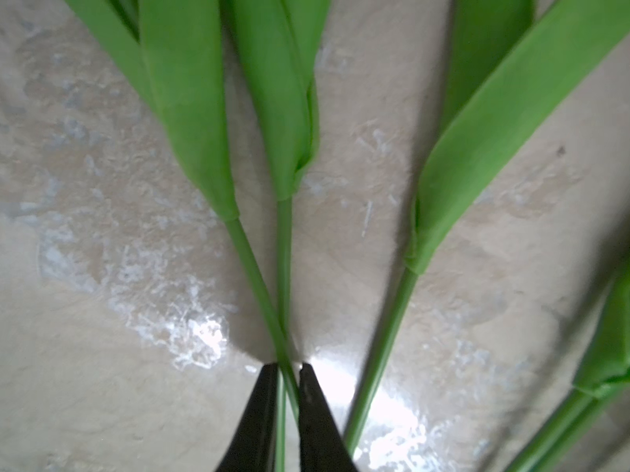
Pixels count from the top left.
Report the depth value at the spot at (x=516, y=130). Use centimeters. -> About 7.5 centimetres
Give me the range from the camera to the spot at (x=469, y=281). Use centimeters. -> About 10.1 centimetres
Give the depth of the spot at (x=559, y=335) relative to the camera. Use centimeters. -> About 11.0 centimetres
Where along the depth axis is the spot at (x=340, y=269), counting from the camera in centimeters? -> About 9.5 centimetres
Looking at this photo, what's the depth of the spot at (x=360, y=333) in centimeters? -> About 10.2 centimetres
Find the distance between the spot at (x=388, y=388) and the camera. Use centimeters. -> About 10.9 centimetres
